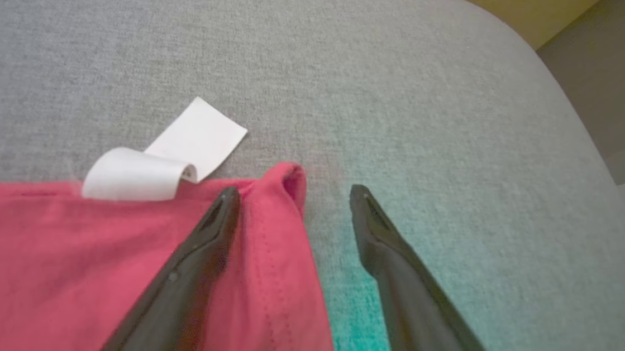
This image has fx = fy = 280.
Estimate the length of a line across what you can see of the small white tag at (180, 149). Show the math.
True span ~ 5.4 cm
Edges: (101, 198), (230, 120)
Apparent span = sqrt((230 - 101)**2 + (198 - 120)**2) = 151 px
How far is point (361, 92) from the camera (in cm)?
14.2
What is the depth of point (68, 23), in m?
0.12
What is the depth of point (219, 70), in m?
0.13
